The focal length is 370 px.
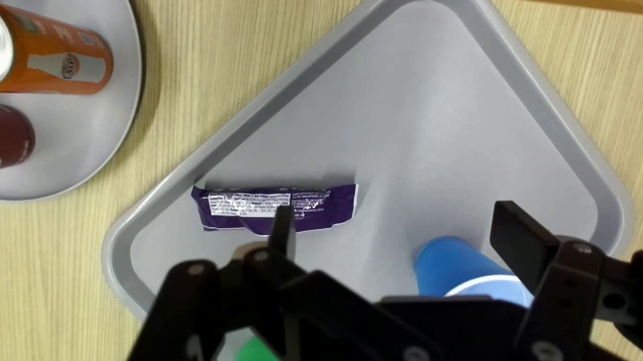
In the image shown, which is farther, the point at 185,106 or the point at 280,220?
the point at 185,106

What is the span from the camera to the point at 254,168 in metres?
0.334

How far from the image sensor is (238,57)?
0.314m

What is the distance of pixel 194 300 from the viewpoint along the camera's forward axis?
0.095 m

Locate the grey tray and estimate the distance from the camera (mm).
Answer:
(452, 125), 319 mm

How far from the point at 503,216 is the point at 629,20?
0.264 m

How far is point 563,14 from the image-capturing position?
0.297 meters

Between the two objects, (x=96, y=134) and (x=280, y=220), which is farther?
(x=96, y=134)

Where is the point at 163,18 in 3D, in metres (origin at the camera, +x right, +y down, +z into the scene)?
(-0.136, -0.137, 0.310)

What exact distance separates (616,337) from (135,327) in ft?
1.517

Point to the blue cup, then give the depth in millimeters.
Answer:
[454,270], 264 millimeters

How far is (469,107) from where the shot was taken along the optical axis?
0.316 metres

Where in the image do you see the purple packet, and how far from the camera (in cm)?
[272, 197], 31.9 cm

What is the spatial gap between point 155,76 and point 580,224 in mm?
397

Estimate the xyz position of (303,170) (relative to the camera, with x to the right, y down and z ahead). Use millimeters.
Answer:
(-18, -9, 332)

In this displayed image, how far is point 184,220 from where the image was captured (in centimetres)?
34.6

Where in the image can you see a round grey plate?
[80, 131]

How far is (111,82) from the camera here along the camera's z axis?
31.7cm

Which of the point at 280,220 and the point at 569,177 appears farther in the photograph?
the point at 569,177

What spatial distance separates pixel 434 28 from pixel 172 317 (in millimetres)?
297

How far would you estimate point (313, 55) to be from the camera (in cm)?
29.4
